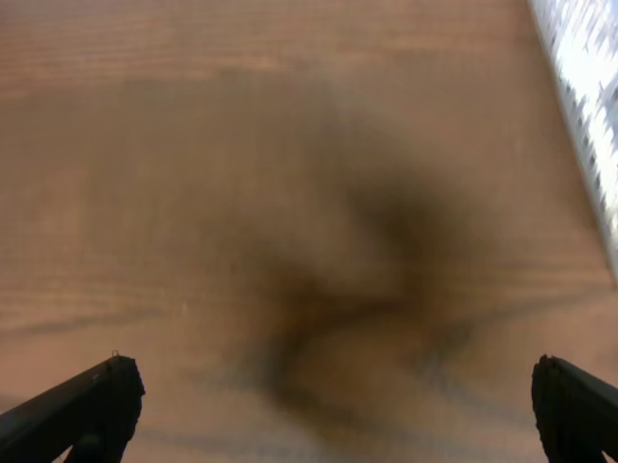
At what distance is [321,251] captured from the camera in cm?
25.5

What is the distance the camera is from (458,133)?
0.889ft

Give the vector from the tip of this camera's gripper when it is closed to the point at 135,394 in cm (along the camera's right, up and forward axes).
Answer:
(-4.5, -0.4, 0.5)

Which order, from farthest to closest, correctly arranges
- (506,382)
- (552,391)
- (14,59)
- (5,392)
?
(14,59) → (5,392) → (506,382) → (552,391)

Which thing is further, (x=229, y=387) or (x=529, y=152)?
(x=529, y=152)

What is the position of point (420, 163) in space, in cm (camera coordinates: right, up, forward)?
(7.2, 4.4, 26.7)

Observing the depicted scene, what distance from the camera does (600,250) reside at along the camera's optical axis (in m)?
0.228

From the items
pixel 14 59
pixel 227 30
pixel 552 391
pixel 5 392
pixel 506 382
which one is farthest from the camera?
pixel 14 59

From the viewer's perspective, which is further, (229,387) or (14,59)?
(14,59)

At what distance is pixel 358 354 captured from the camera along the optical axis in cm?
22.9

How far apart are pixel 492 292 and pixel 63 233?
278mm

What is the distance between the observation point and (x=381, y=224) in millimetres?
256

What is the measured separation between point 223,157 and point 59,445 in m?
0.237

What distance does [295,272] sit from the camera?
253 mm

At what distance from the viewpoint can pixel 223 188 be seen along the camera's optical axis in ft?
0.932

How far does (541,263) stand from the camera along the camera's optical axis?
230 millimetres

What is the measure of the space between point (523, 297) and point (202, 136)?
0.769ft

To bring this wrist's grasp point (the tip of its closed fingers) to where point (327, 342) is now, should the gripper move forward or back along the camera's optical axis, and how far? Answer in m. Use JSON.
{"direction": "forward", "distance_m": 0.139}

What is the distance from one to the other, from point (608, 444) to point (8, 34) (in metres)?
0.496

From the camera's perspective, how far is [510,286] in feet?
0.749

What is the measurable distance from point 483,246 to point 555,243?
4.1cm

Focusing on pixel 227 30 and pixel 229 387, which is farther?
pixel 227 30

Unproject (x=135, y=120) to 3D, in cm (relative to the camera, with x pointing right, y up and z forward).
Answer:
(-13.0, 8.4, 32.0)

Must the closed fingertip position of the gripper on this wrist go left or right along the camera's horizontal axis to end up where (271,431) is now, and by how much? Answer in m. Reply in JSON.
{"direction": "left", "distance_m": 0.024}

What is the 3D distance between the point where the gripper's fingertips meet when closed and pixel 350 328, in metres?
0.143

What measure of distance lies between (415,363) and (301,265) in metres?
0.085

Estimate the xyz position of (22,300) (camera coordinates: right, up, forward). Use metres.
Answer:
(-0.183, -0.044, 0.276)
